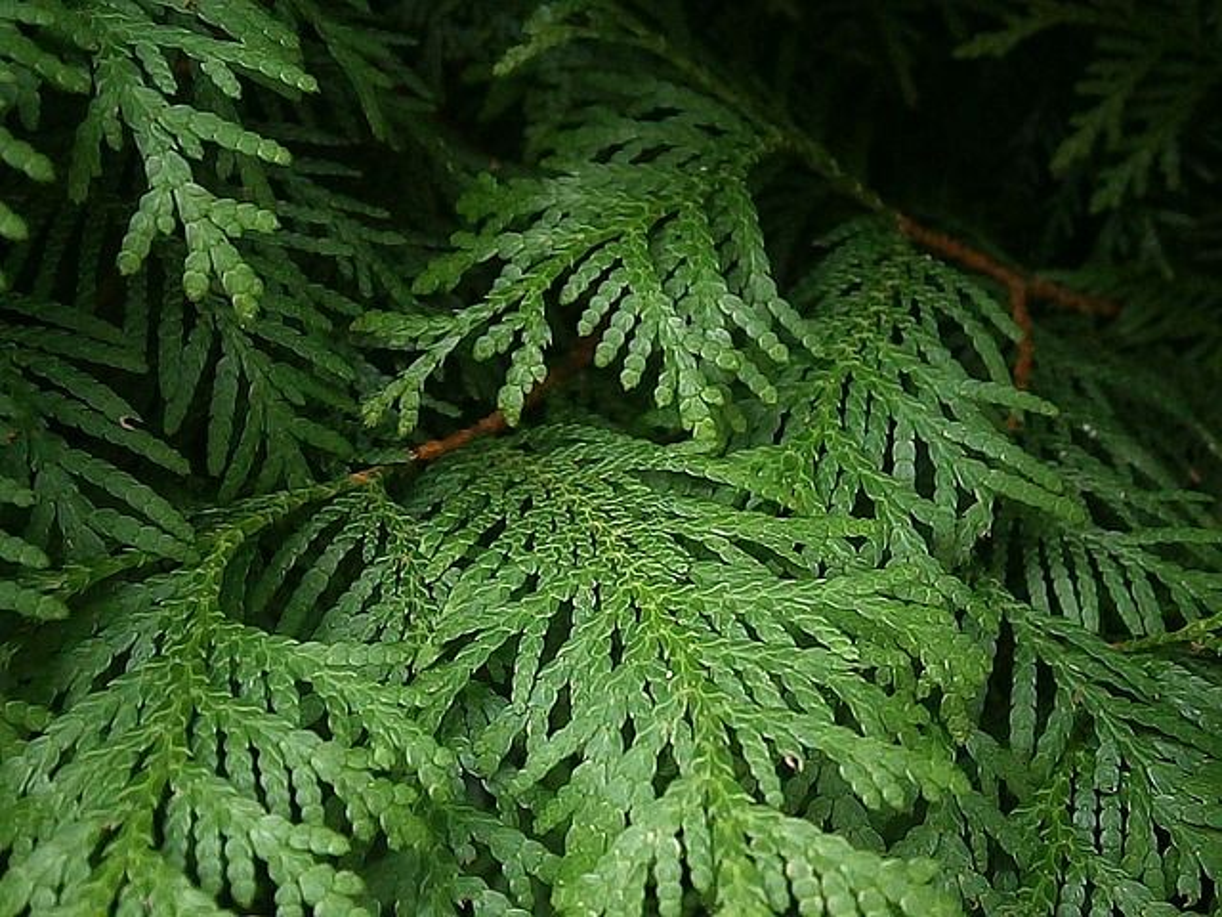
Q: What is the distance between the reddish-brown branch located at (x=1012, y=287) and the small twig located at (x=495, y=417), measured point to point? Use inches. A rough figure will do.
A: 3
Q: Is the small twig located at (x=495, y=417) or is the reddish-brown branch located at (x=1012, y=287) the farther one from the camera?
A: reddish-brown branch
